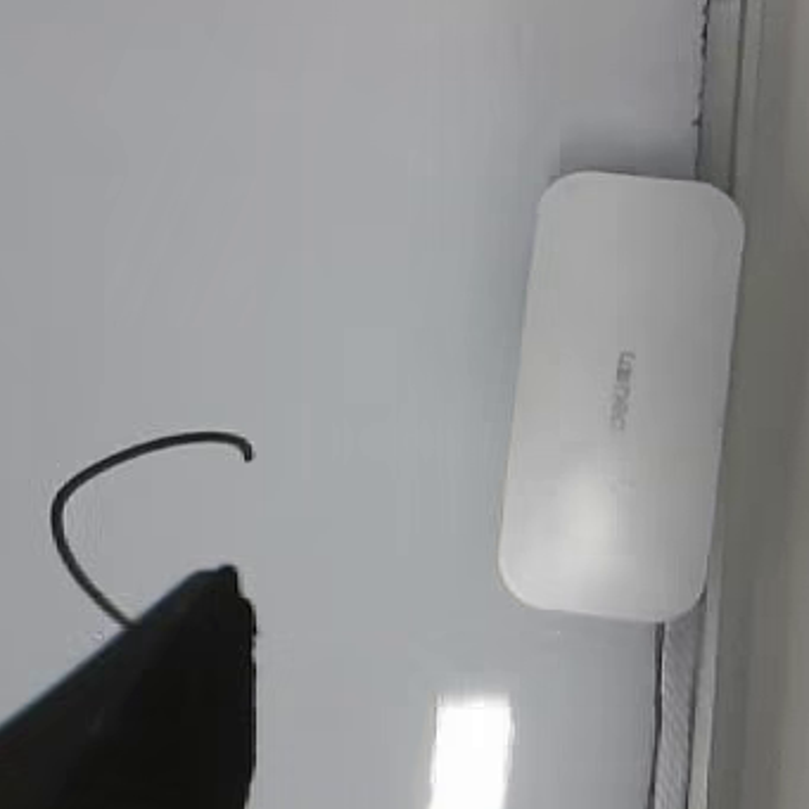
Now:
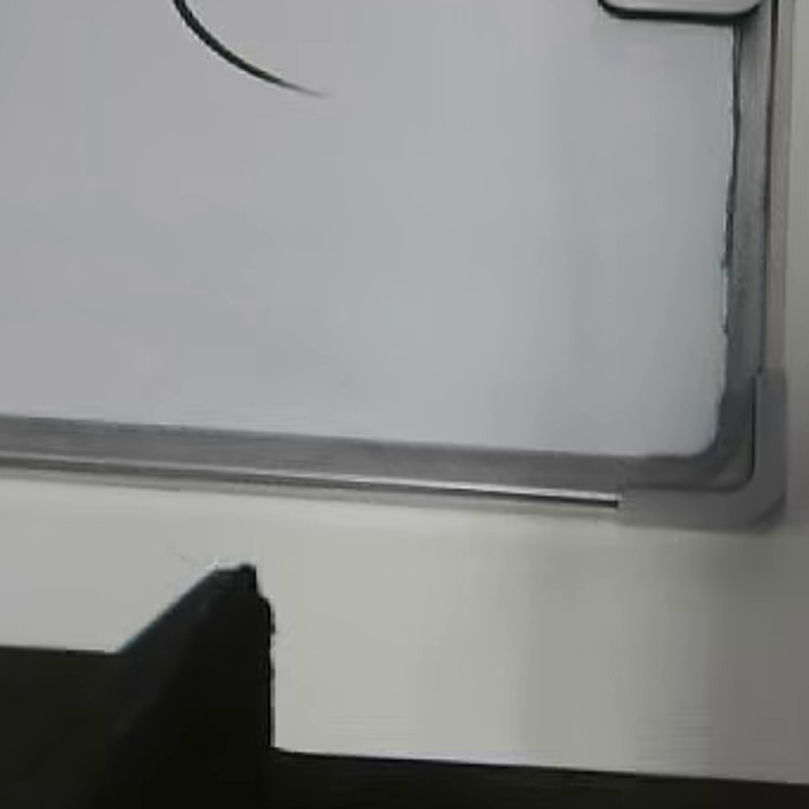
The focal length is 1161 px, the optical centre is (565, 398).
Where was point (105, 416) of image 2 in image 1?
out of view
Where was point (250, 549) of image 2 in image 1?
out of view
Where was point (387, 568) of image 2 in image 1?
out of view
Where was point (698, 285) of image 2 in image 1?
out of view
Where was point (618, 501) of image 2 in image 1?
out of view
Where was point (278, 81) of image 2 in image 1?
hidden
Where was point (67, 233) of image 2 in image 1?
out of view
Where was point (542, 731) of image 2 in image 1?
out of view
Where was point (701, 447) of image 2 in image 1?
out of view
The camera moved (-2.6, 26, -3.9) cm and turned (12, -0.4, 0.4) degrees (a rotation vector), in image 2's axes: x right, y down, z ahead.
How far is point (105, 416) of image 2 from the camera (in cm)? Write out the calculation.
Match in image 1: out of view, so can't triangulate
Depth by eye ≈ 34.9 cm
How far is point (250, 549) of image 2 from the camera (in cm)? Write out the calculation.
Match in image 1: out of view, so can't triangulate
Depth by eye ≈ 34.2 cm
